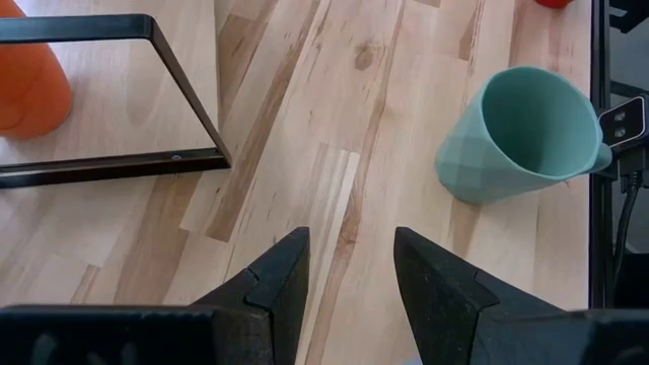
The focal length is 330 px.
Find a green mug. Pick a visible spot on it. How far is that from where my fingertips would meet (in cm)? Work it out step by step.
Where the fingertips would meet: at (357, 242), depth ~ 11.0 cm
Green mug: at (521, 143), depth ~ 29.0 cm
Ahead = object depth - fingertip depth = 29.0 - 11.0 = 18.0 cm
Right of the fingertips ~ 16.3 cm
Down from the fingertips ~ -5.6 cm
Total distance = sqrt(ahead**2 + right**2 + down**2) = sqrt(18.0**2 + 16.3**2 + (-5.6)**2) = 24.9 cm
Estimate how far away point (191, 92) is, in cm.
17.7
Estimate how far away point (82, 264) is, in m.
0.261
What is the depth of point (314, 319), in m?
0.264
